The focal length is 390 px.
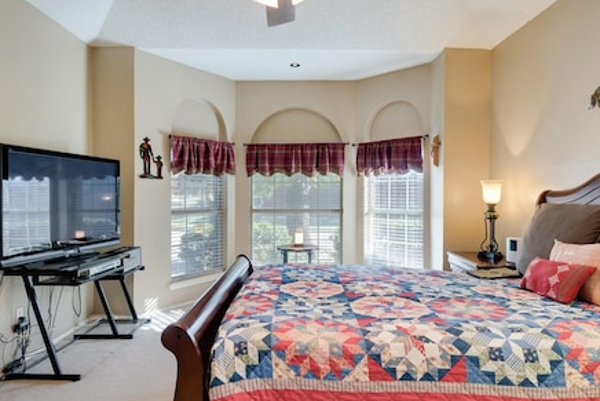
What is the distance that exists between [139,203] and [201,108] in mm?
1419

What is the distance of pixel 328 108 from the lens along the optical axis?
16.0 ft

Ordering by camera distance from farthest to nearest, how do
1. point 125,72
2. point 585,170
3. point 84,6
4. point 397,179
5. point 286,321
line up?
point 397,179 > point 125,72 > point 84,6 > point 585,170 > point 286,321

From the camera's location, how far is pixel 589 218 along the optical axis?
221 cm

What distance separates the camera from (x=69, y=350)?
3.15 m

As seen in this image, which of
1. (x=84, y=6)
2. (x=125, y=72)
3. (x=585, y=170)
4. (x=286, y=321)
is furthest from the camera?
(x=125, y=72)

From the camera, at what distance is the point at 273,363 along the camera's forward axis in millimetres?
1437

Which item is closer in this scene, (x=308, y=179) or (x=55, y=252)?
(x=55, y=252)

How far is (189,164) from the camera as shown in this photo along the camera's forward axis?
4317mm

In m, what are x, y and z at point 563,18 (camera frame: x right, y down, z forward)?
(1.94, -1.34, 2.85)

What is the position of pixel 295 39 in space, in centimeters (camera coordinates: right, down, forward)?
(-5, -154, 370)

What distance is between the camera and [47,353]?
2941 mm

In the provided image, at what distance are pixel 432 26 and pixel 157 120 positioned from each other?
2842 millimetres

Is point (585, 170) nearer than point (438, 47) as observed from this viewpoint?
Yes

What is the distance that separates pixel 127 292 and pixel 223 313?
81.0 inches

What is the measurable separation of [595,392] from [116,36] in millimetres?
4159

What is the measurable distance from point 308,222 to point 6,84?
3359 millimetres

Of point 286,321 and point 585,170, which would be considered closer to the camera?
point 286,321

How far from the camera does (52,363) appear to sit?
265 centimetres

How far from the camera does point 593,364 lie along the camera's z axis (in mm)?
1384

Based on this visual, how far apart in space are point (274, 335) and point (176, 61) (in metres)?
3.57

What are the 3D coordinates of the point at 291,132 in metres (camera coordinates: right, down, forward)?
(-0.11, -0.86, 4.95)

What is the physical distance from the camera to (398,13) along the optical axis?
3466 mm
